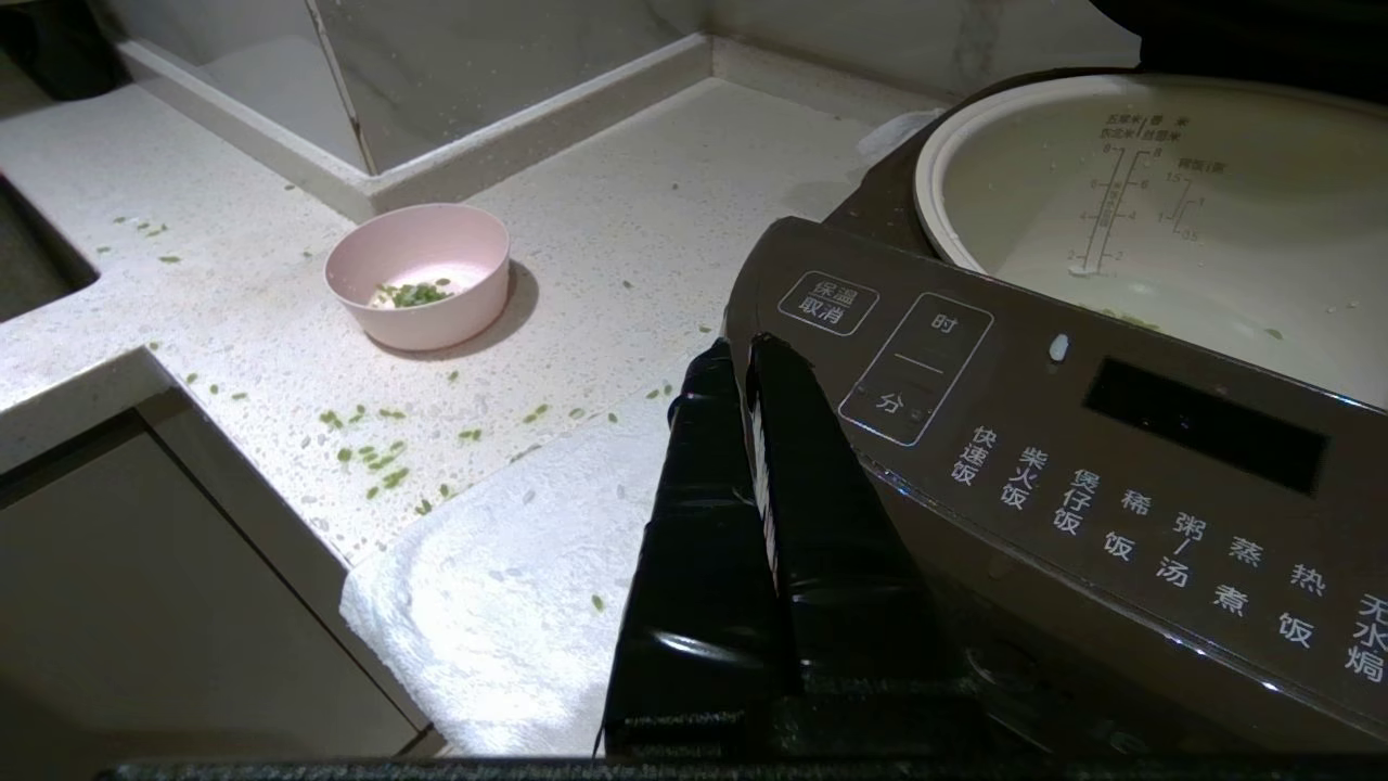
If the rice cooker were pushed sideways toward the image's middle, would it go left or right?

left

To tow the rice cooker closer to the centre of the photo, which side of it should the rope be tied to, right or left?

left

